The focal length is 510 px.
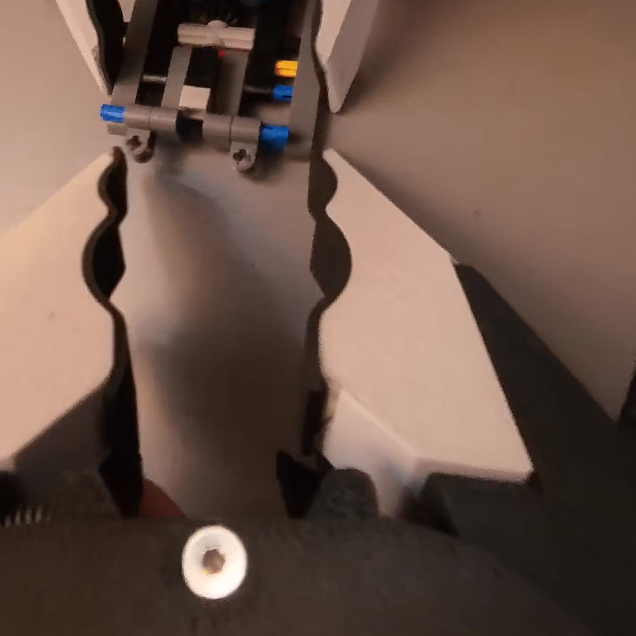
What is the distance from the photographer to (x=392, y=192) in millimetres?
150

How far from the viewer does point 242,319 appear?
0.149m

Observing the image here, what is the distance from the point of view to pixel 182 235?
0.490 feet

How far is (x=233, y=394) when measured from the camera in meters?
0.149

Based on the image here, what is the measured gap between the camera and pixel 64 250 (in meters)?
0.087

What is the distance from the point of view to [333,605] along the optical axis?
5.4 cm

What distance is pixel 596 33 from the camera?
14.9 centimetres

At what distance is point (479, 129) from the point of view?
14.9cm
